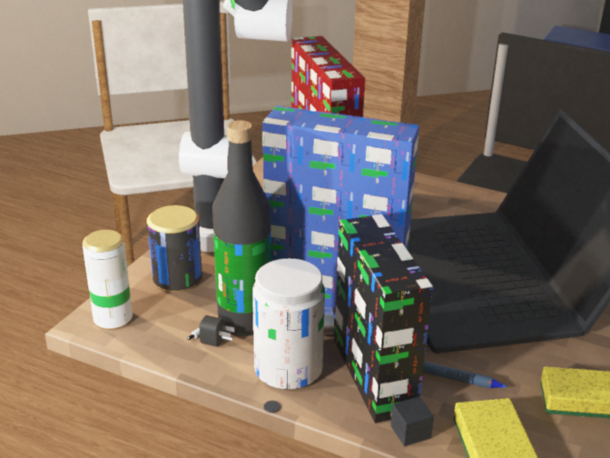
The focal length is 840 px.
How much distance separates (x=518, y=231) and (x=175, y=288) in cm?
56.5

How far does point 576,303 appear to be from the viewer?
1.198 meters

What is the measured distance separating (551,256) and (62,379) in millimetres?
1595

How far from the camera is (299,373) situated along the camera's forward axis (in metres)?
1.060

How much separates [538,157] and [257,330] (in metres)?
0.610

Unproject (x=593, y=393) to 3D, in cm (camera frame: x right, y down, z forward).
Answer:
(36.0, 20.5, 103.5)

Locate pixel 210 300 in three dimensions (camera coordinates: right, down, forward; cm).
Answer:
(-13.9, 10.5, 124.0)

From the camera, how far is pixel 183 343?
115.4cm

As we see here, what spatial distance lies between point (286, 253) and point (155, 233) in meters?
0.188

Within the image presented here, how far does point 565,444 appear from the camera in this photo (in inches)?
39.30

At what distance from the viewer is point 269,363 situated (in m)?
1.057

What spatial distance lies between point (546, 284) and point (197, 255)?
527 millimetres

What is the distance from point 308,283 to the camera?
102.2 cm

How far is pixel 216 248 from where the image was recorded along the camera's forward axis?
3.667 feet

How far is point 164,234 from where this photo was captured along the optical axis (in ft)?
3.941

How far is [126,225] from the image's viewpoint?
2489mm

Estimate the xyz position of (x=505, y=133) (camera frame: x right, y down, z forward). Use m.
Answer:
(0.620, -0.297, 2.578)

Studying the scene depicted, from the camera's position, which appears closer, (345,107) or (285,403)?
(285,403)

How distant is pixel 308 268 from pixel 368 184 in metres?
0.146
